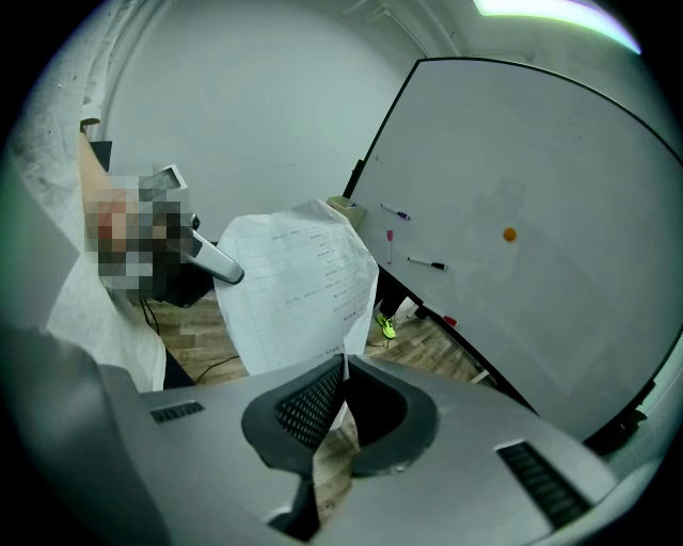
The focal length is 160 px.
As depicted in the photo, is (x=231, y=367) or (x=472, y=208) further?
(x=231, y=367)

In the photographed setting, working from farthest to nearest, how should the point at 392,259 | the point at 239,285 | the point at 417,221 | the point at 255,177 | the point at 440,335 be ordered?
the point at 440,335, the point at 255,177, the point at 392,259, the point at 417,221, the point at 239,285

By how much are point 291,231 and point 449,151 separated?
512 millimetres

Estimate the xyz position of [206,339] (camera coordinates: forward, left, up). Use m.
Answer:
(0.877, 0.934, -0.451)

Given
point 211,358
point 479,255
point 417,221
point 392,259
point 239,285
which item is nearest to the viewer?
point 239,285

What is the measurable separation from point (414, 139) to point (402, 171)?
0.419 ft

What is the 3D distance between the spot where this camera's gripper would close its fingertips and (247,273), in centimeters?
15.2

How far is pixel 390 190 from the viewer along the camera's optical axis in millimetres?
517

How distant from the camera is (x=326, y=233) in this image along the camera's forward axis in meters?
0.237

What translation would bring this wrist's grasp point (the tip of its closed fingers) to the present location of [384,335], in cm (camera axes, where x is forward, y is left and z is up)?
(166.5, -49.4, -65.4)

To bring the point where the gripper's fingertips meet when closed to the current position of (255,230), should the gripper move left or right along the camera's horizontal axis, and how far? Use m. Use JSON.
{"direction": "left", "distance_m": 0.119}

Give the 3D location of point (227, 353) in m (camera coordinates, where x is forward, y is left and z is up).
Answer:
(0.884, 0.762, -0.529)

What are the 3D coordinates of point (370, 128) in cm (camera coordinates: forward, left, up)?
(162.7, -36.0, 184.7)

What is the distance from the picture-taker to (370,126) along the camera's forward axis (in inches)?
63.36

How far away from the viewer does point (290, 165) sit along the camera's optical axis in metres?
1.583

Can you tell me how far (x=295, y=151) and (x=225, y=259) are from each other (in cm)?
192.6

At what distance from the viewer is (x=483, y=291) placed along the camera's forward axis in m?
0.332

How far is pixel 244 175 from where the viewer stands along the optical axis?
143.1cm

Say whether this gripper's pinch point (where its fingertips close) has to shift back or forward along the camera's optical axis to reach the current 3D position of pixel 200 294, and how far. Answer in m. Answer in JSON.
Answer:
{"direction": "forward", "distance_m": 0.076}

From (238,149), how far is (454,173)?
74.85 inches

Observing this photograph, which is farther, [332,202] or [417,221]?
[332,202]

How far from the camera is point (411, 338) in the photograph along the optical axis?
6.323 ft

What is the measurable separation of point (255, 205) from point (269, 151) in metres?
0.620

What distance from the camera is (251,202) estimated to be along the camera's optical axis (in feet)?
5.379

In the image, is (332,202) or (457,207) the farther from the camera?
(332,202)

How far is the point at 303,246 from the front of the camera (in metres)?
0.220

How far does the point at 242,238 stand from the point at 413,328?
7.904 ft
